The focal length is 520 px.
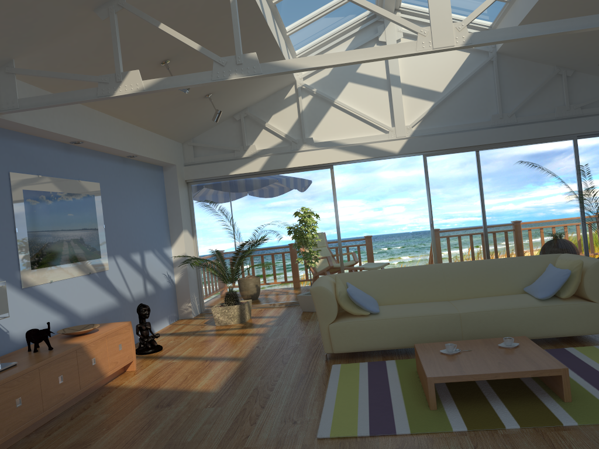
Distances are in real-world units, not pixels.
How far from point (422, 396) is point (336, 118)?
4.94 m

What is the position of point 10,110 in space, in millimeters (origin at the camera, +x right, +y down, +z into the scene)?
(-2097, -826, 3768)

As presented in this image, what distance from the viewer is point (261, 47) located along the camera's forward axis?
5779mm

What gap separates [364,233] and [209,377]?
395 inches

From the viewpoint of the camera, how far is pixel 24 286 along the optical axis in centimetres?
418

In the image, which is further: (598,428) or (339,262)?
(339,262)

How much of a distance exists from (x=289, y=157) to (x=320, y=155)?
45 centimetres

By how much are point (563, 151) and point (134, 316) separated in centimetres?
600

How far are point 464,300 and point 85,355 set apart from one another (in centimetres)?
323

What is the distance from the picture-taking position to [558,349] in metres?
4.02

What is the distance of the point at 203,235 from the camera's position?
7793 millimetres

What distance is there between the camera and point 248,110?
765cm

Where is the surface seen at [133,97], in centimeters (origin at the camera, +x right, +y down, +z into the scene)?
(-173, -132, 540)

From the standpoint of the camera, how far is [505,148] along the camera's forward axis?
718 centimetres

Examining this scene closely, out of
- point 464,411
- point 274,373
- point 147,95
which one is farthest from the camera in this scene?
point 147,95

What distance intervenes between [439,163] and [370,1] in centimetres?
239

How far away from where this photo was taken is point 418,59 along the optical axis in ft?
24.0

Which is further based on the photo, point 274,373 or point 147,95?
point 147,95

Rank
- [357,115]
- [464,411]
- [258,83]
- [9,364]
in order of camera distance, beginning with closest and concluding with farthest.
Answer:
[464,411]
[9,364]
[258,83]
[357,115]

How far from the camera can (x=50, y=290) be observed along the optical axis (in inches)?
178

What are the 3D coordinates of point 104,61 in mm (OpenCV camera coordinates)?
(-1670, -1395, 4441)

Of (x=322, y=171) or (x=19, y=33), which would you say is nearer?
(x=19, y=33)

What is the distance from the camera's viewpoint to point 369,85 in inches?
292
